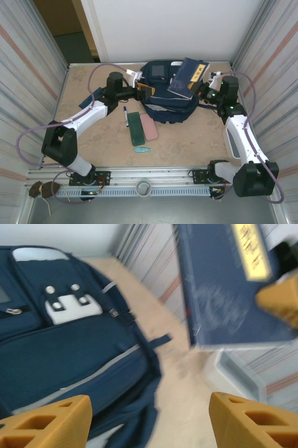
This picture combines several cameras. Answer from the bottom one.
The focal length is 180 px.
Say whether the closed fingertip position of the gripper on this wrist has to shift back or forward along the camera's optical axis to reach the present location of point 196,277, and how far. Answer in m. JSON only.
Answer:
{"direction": "forward", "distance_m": 0.082}

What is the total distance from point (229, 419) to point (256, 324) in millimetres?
149

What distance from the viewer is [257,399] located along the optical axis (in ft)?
1.65

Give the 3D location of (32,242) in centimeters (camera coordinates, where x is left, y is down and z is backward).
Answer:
(31.2, -25.1, -48.8)

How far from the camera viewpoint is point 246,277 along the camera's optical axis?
200 millimetres

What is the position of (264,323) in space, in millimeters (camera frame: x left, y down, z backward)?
(-126, -12, -193)

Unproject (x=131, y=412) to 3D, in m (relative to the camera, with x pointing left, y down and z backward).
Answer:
(0.023, 0.111, -0.259)

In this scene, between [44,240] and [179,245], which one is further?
[44,240]

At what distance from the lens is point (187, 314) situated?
0.17 metres

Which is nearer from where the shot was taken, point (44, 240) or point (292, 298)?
point (292, 298)

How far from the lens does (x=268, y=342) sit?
18.8 cm

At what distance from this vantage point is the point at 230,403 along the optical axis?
7.6 centimetres

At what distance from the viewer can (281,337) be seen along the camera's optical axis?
19.6cm

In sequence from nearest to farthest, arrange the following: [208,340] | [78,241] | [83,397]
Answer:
[83,397], [208,340], [78,241]

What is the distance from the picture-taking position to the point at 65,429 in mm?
68

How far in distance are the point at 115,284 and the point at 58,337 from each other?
0.22 m

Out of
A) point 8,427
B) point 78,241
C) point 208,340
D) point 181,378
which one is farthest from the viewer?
point 78,241

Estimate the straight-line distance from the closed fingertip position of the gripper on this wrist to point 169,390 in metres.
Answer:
0.36

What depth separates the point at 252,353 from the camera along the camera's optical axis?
64.7cm

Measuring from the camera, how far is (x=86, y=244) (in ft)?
2.13

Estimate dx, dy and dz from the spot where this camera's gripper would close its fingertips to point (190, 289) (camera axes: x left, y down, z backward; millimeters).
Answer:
(-40, -77, -77)

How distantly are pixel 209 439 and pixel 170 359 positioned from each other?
0.21 metres

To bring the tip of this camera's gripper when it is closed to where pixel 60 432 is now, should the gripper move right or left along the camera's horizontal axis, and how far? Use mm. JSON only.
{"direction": "left", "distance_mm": 32}

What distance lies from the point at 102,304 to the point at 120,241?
1.465 feet

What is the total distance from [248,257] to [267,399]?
24.75 inches

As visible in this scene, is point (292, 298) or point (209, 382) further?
point (209, 382)

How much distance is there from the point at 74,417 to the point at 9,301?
305 millimetres
